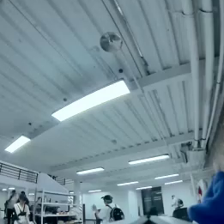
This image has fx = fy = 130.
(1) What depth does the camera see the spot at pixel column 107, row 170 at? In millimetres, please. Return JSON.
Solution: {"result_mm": 4416}
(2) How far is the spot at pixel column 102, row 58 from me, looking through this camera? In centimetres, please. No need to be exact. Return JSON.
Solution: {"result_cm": 156}
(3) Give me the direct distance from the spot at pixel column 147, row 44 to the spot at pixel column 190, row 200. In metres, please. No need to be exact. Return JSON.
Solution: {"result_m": 5.21}
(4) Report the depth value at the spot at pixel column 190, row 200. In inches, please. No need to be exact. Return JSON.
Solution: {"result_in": 137}
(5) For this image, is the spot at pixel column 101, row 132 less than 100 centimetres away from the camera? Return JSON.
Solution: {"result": false}
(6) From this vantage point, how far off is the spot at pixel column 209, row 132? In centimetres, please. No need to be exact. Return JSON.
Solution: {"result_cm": 191}
